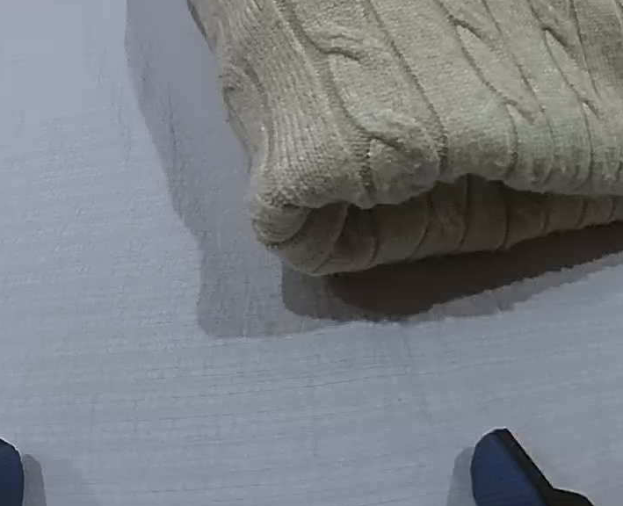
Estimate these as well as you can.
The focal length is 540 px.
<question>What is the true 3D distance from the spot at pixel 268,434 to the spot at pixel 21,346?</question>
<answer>~2.9 inches</answer>
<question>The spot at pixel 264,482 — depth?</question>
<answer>~5.0 inches</answer>
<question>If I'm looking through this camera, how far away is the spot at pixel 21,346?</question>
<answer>~5.4 inches</answer>
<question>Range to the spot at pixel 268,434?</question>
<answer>~5.3 inches</answer>
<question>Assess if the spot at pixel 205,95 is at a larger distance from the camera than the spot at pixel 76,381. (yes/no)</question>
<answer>Yes</answer>
